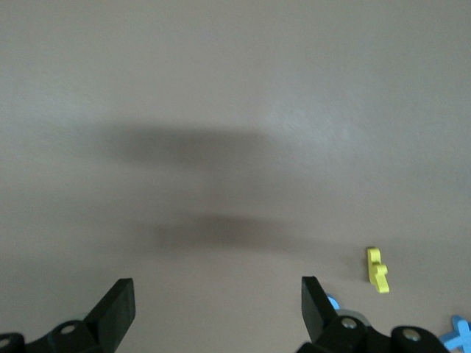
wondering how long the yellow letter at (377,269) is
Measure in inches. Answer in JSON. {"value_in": 1.5}
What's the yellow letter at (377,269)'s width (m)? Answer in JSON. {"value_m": 0.018}
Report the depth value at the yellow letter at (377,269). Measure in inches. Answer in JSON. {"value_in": 9.7}
